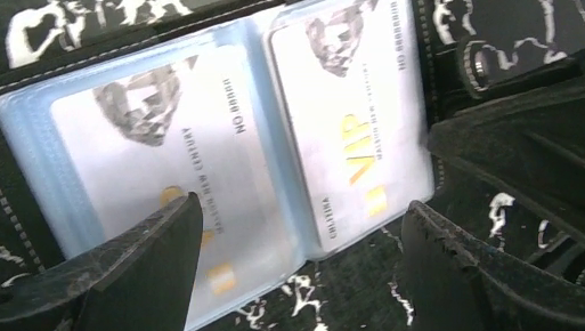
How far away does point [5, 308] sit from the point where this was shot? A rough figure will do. Approx. 7 centimetres
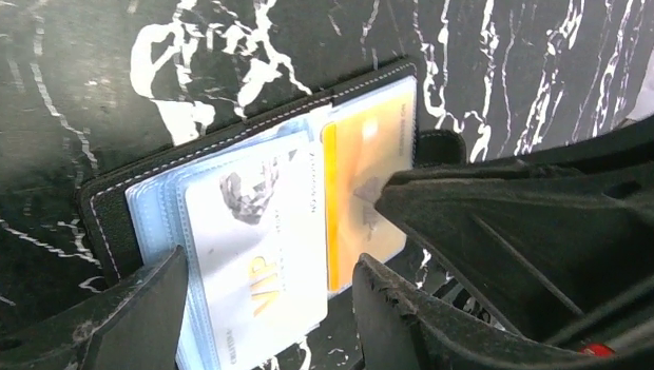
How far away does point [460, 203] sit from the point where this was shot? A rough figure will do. Approx. 17 centimetres
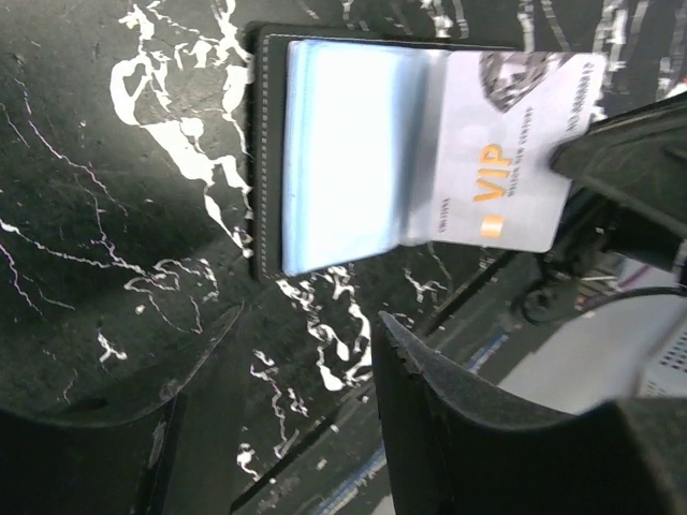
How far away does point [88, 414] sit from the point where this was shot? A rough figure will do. Approx. 6 centimetres
